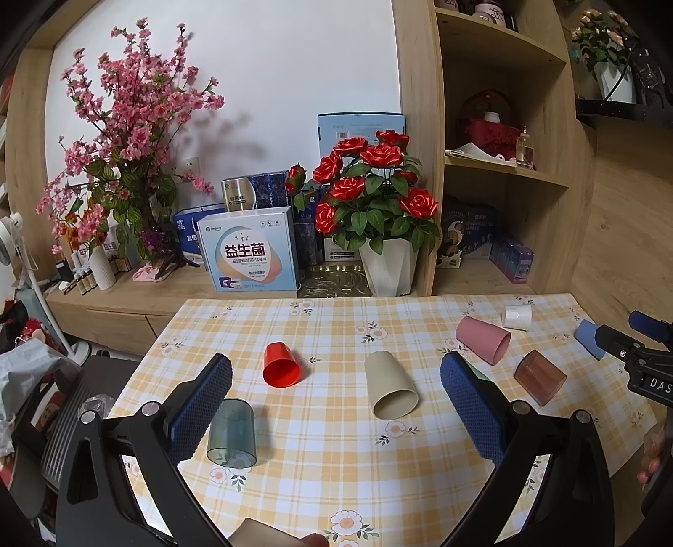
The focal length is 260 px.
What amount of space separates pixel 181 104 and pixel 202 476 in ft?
3.036

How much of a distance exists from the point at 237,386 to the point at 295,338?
0.164 meters

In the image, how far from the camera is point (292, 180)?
59.7 centimetres

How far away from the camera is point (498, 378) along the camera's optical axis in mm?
397

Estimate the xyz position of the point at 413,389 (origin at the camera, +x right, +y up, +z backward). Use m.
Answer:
(0.114, -0.158, -0.340)

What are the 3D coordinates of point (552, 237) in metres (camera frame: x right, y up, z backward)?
(0.652, 0.128, -0.564)

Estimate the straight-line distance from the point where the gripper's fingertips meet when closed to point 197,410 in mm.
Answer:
75

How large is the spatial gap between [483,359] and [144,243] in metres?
1.194

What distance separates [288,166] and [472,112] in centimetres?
66.8

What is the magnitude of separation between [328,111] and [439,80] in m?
0.464

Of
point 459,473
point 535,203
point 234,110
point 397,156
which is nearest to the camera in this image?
point 459,473

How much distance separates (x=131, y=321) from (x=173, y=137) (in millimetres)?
742

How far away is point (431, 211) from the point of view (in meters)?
0.483

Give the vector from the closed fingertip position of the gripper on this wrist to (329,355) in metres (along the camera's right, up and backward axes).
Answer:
(-0.011, -0.114, -0.363)

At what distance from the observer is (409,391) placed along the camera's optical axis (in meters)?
0.371

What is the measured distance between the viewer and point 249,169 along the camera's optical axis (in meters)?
0.863

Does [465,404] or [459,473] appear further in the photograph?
[459,473]

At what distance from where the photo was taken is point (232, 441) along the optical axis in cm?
27.0

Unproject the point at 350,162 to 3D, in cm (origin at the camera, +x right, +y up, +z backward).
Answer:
(3.4, 25.5, -52.2)

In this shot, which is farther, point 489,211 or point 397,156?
point 489,211

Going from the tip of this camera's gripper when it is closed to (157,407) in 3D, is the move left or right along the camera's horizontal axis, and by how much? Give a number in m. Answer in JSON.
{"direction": "left", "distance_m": 0.060}

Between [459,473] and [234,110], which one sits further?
[234,110]

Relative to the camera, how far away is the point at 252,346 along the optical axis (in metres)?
0.518

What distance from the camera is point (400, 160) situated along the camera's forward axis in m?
0.431

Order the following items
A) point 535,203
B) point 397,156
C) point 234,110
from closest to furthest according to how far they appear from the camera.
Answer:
point 397,156, point 535,203, point 234,110

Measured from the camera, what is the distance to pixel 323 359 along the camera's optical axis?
48.4 cm

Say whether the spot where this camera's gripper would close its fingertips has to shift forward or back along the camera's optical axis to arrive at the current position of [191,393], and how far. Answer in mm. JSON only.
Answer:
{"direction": "back", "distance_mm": 53}
